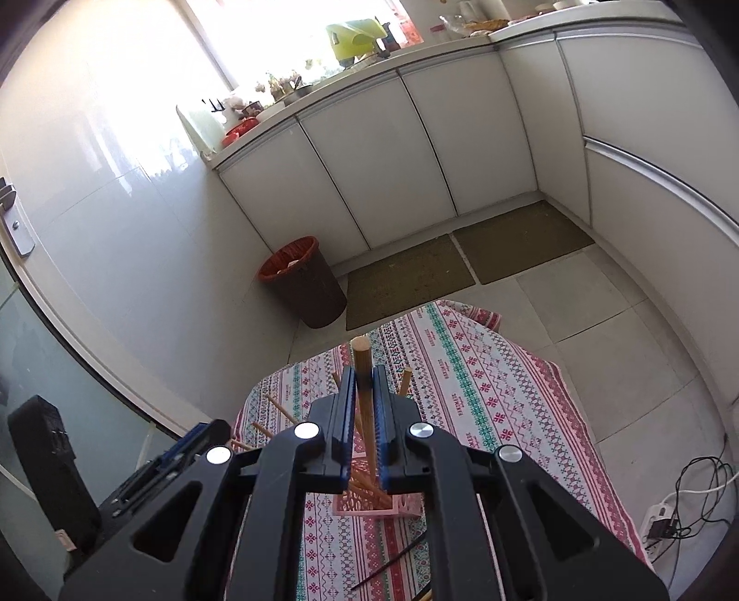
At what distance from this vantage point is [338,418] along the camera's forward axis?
84 millimetres

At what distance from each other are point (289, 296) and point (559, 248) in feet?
3.301

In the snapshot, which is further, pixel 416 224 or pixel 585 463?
pixel 416 224

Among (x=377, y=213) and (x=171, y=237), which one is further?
(x=377, y=213)

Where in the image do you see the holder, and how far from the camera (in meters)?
[384, 506], 0.252 meters

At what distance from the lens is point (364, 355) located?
0.368ft

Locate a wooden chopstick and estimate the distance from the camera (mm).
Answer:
[363, 370], 114 mm

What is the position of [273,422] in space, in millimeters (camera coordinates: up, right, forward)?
(-234, -183, 519)

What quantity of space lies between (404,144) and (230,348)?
91.8 cm

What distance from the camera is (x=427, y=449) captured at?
70 millimetres

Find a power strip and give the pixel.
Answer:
[670,513]

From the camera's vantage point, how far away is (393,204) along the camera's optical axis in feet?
3.556

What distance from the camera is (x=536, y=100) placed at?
24.98 inches

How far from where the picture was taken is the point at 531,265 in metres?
0.847

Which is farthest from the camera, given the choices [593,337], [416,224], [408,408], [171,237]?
[416,224]

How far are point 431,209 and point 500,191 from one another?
0.319 meters

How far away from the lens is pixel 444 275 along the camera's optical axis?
3.347 feet

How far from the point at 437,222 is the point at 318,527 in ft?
3.687

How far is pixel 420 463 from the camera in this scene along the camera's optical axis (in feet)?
0.223

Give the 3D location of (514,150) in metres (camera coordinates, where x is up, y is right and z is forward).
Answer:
(0.619, 0.598, 0.896)

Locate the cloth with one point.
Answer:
(485,393)
